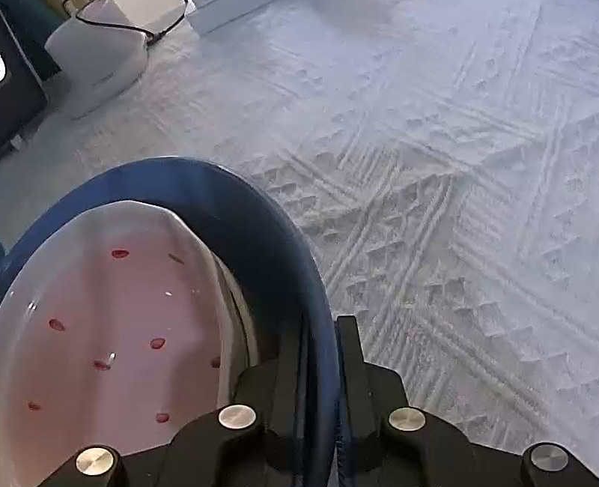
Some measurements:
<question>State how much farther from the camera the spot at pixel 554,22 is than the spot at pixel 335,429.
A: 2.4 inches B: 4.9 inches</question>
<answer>B</answer>
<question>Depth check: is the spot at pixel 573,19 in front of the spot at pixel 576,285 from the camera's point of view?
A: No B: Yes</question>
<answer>A</answer>
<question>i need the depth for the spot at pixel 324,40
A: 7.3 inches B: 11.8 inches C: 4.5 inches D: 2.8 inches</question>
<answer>B</answer>
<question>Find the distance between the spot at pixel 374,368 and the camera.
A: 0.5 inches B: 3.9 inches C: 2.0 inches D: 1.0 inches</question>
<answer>B</answer>
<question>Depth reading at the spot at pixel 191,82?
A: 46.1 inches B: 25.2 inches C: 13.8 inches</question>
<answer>C</answer>
